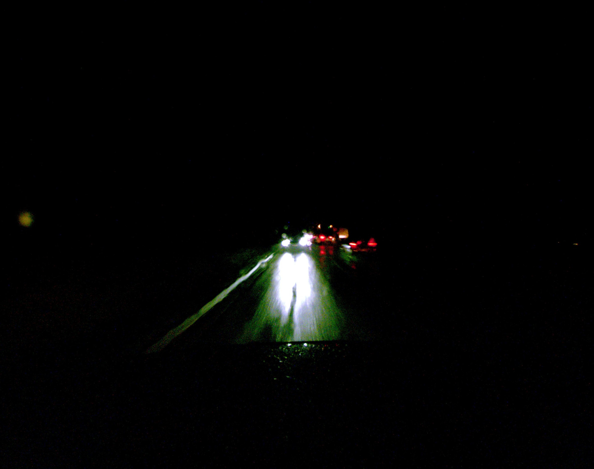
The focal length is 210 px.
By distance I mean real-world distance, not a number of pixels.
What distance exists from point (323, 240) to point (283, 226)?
38.0 metres

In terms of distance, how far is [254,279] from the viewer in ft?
25.7

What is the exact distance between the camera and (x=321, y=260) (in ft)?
41.4

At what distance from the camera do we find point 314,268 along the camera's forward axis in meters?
9.91

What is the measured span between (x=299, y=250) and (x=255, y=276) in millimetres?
11596

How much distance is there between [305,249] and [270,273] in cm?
1337

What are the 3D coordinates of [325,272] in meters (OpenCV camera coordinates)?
(1.19, 1.50, 8.89)

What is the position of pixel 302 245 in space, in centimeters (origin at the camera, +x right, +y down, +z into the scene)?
(38, 80, 1953)

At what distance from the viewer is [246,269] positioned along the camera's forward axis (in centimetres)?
895

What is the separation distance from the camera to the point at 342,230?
118 feet

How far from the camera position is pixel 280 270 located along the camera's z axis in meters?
9.65

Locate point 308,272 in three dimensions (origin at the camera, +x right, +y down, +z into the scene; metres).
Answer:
(0.44, 1.53, 8.92)

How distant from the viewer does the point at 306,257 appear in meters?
14.8

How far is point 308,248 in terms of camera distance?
2419 centimetres

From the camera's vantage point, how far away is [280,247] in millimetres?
22353
